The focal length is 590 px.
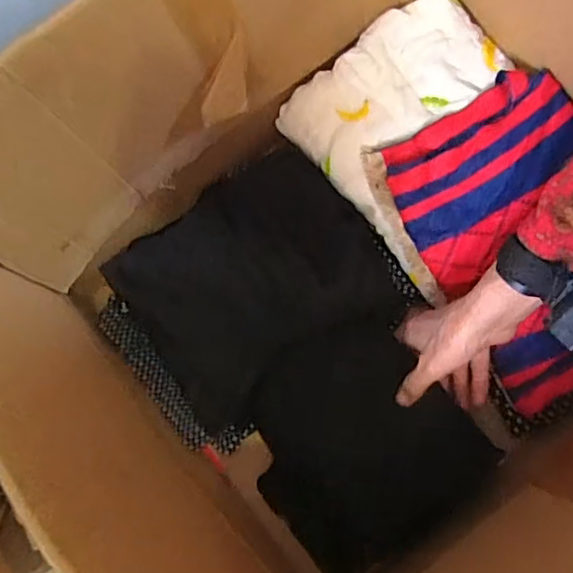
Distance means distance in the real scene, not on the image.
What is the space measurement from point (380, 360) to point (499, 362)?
0.380 ft

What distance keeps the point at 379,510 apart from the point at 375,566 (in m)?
0.048

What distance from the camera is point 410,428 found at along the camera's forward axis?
54.8cm

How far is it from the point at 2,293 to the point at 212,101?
0.218m

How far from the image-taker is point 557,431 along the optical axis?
502mm

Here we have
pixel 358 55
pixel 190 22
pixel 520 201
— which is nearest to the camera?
pixel 190 22

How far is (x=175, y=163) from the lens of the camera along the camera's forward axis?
0.558 meters

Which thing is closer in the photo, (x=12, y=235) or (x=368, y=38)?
(x=12, y=235)

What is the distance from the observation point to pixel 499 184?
50.0 cm

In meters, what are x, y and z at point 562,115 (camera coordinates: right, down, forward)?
(0.246, -0.151, 0.488)

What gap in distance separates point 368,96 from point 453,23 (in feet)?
0.334

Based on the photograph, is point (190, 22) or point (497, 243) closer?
point (190, 22)

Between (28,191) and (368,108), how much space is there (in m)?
0.293

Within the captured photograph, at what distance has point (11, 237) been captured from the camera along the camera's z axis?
481 millimetres

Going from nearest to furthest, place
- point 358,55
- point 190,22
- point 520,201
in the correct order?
point 190,22, point 520,201, point 358,55

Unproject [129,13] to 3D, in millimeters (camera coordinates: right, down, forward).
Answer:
(-98, -179, 412)

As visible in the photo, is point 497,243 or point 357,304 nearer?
point 497,243

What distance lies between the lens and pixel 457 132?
0.523 meters

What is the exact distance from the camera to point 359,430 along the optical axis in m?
0.558

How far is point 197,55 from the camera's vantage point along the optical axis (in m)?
0.477

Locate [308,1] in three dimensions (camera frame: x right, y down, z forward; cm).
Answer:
(2.4, -24.5, 51.4)

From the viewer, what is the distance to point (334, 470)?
1.808 ft

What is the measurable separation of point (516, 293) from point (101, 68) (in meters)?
0.331
